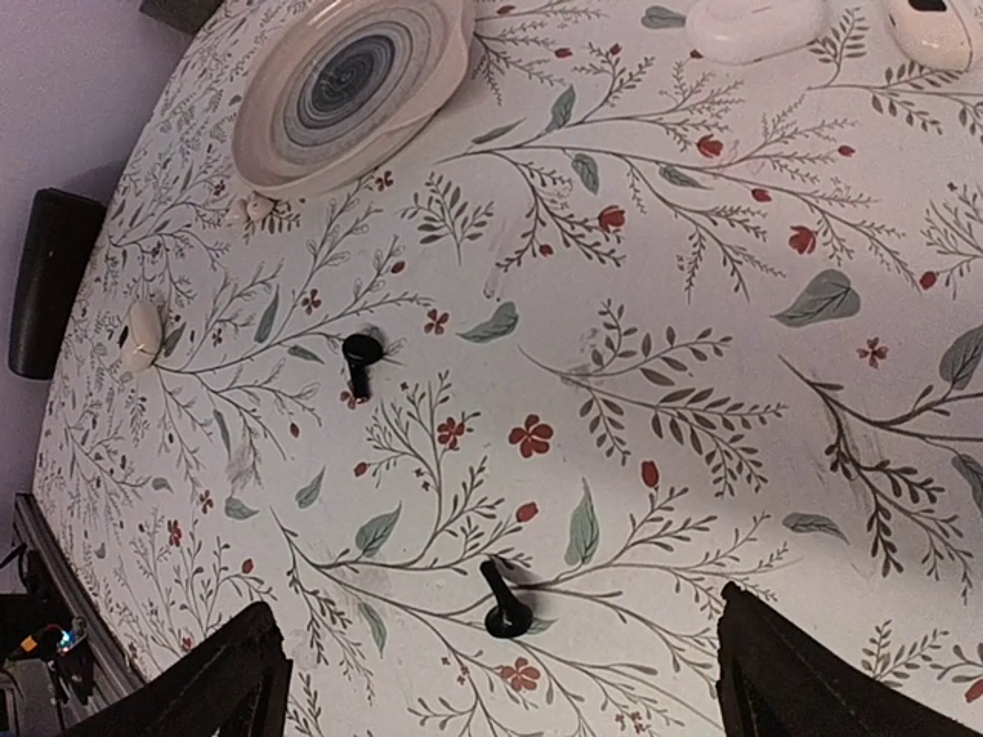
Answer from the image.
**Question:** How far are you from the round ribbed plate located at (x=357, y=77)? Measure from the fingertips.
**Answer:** 312mm away.

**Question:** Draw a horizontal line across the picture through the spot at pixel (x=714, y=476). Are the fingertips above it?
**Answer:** No.

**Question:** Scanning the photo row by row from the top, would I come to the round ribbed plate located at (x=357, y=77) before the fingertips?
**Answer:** Yes.

